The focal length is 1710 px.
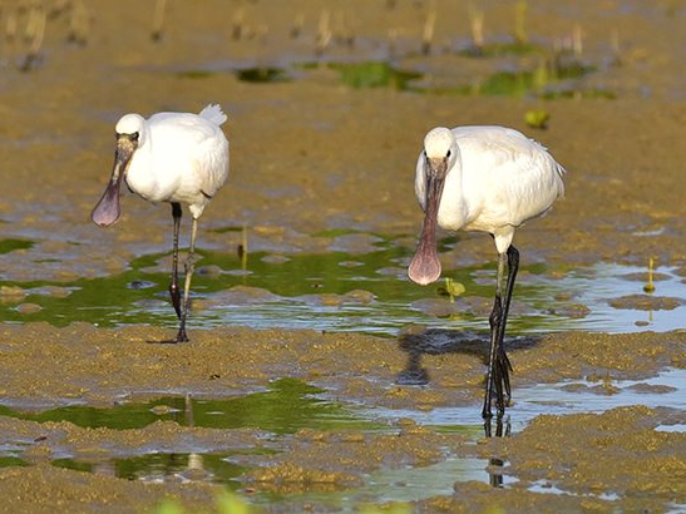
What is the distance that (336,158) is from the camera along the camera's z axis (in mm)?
16392

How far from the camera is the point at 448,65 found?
20.4m

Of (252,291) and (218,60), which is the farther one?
(218,60)

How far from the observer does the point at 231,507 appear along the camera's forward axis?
165 inches

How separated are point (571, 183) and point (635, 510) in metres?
8.21

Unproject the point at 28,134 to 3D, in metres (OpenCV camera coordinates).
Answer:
(-3.12, -1.21, 17.00)

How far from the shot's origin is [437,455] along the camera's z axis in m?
8.20

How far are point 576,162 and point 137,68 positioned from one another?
6.12 metres

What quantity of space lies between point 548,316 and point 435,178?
293cm

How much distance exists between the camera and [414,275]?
865 centimetres

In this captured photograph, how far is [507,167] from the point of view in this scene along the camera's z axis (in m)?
9.26

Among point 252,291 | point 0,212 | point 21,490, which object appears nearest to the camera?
point 21,490

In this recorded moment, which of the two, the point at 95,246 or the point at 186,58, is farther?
the point at 186,58

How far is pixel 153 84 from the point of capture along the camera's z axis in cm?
1901

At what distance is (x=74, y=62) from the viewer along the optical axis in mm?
19843

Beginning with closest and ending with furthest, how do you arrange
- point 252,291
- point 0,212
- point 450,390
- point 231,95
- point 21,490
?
point 21,490, point 450,390, point 252,291, point 0,212, point 231,95

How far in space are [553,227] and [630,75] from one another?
6301 mm

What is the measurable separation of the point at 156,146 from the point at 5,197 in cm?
446

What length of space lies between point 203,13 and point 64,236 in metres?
9.02

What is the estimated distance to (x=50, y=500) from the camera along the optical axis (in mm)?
7466

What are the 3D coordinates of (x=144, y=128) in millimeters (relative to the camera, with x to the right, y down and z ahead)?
(-1239, -804, 10715)

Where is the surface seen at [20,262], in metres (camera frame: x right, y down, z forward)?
(-2.39, 0.04, 12.72)

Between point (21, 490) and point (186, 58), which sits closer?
point (21, 490)
